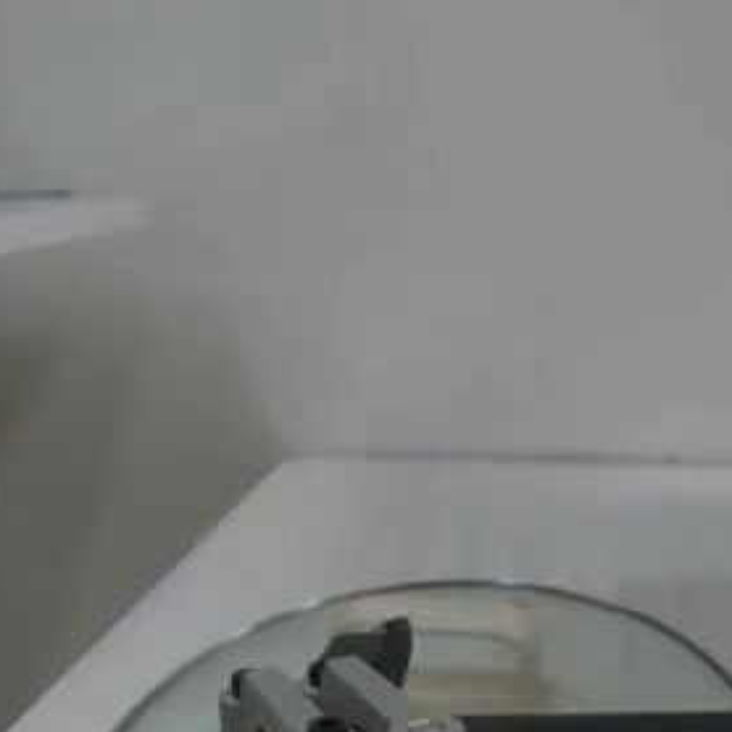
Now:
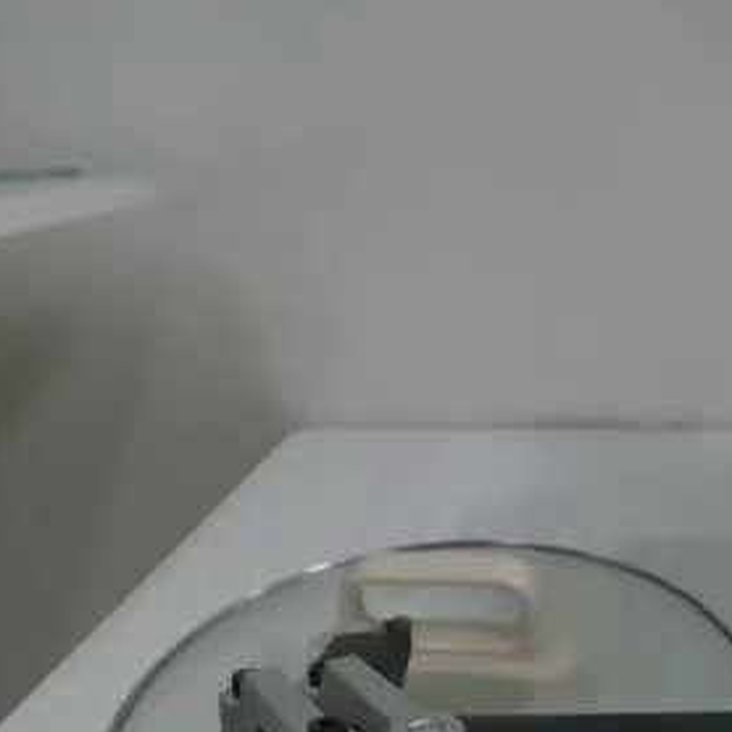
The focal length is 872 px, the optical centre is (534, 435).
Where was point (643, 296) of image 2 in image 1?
[645, 328]
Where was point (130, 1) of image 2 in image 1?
[128, 20]
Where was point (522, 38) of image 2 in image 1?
[526, 65]
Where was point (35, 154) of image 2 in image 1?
[27, 172]
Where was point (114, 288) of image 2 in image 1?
[104, 310]
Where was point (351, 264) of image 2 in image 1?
[347, 290]
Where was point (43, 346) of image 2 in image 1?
[30, 367]
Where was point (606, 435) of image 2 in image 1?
[605, 469]
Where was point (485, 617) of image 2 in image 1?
[481, 667]
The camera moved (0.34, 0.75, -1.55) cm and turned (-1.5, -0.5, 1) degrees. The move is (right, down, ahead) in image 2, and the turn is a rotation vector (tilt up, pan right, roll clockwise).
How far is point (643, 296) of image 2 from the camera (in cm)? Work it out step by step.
Match in image 1: (645, 328)
Lens distortion: small
With the camera's turn undone = (645, 328) rotated by (1.5, 0.5, -1) degrees = (651, 303)
Parallax in x = 651 - 643 = 8 px, too small to triangulate
Depth by eye ≈ 68.6 cm
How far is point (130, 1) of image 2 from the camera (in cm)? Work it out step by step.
Match in image 1: (128, 20)
Lens distortion: small
With the camera's turn undone = (128, 20) rotated by (1.5, 0.5, -1) degrees = (125, 1)
Parallax in x = 125 - 130 = -5 px, too small to triangulate
Depth by eye ≈ 63.5 cm
